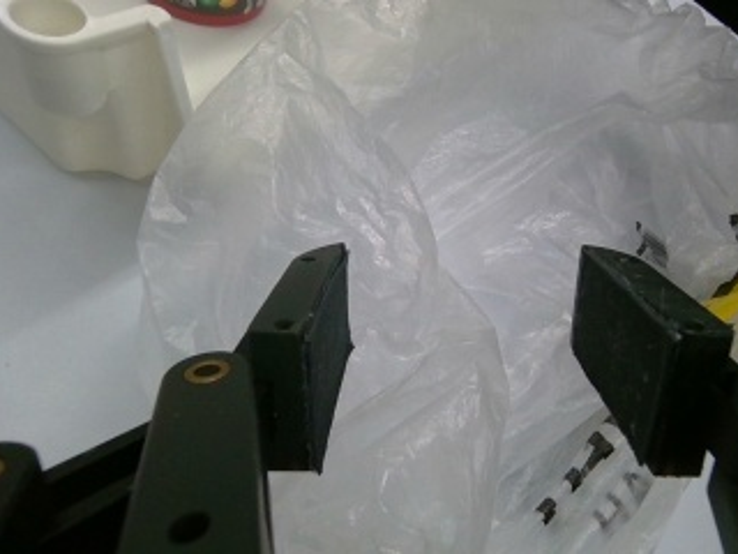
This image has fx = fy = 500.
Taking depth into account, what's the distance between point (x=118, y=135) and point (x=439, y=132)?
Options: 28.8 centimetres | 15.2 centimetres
15.2 centimetres
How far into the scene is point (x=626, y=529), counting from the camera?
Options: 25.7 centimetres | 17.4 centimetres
17.4 centimetres
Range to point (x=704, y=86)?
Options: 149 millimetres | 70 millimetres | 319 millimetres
319 millimetres
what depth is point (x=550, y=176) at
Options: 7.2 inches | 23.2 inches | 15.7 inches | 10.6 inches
10.6 inches
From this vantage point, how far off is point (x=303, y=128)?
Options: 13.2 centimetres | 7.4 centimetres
13.2 centimetres
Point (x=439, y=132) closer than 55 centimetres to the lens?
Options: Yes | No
Yes
